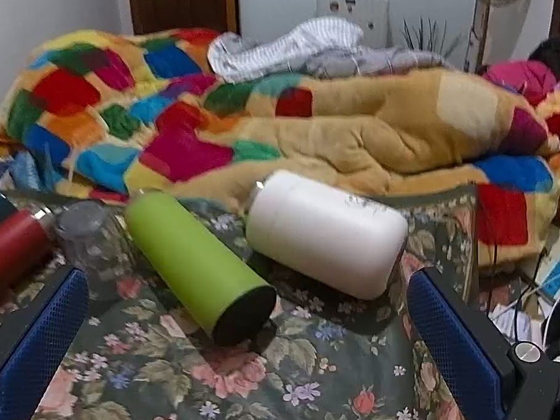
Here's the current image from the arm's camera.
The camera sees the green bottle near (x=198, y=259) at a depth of 30.5 centimeters.
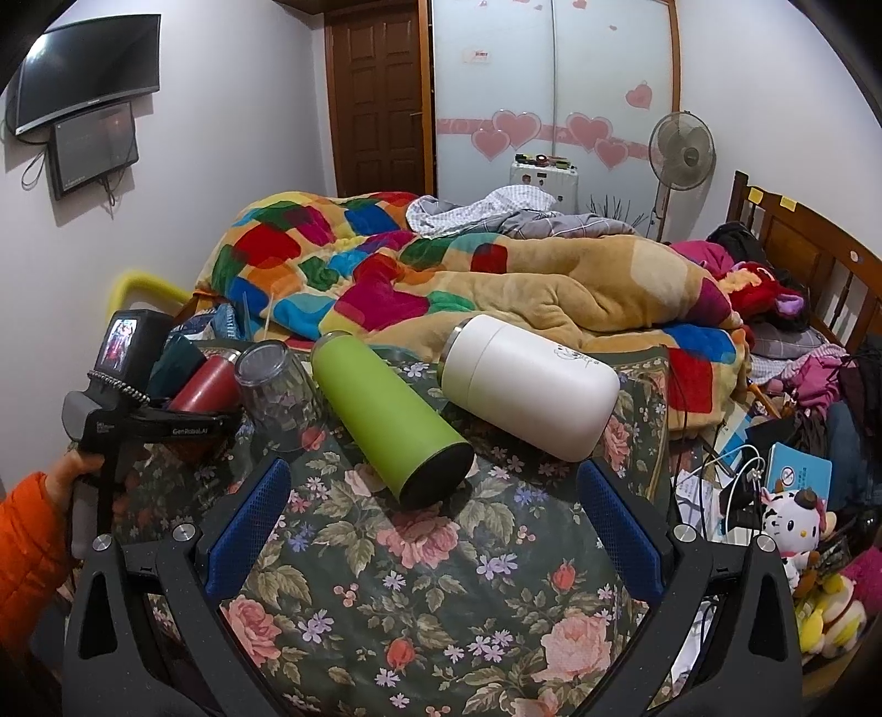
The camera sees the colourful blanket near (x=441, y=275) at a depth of 69.0 centimeters.
